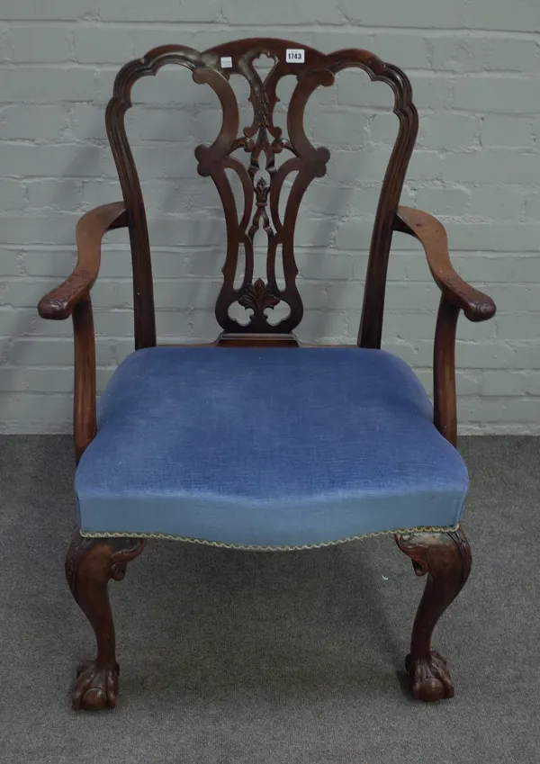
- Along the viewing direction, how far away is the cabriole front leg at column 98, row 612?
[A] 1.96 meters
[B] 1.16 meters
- A
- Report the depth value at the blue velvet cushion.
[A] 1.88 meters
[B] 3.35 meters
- A
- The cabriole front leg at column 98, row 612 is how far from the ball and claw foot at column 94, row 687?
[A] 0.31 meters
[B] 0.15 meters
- B
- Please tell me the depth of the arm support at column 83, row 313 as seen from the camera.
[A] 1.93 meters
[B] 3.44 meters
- A
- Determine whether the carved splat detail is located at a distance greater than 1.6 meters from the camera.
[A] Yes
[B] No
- A
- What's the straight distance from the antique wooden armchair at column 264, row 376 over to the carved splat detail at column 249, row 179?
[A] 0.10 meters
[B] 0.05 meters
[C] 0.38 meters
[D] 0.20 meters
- C
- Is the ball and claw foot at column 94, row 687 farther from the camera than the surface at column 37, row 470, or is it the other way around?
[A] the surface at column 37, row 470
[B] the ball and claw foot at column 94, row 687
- A
